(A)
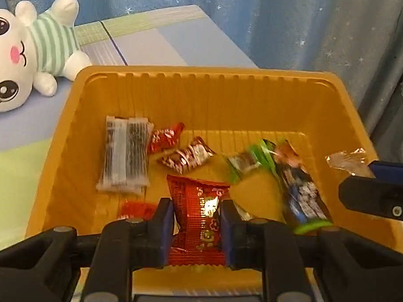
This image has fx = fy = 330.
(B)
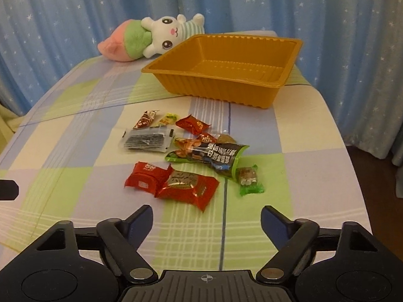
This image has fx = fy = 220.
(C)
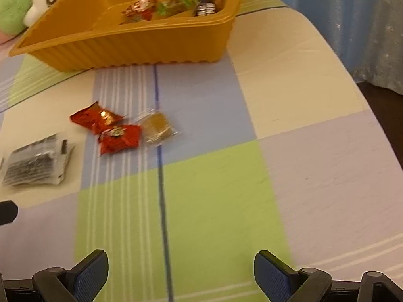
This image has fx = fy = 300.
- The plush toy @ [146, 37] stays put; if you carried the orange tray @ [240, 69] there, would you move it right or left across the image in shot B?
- Left.
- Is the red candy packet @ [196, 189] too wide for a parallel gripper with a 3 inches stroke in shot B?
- No.
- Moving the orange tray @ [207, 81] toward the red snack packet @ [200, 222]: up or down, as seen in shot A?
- Down.
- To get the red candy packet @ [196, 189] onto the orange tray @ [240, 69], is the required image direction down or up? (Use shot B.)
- Up.
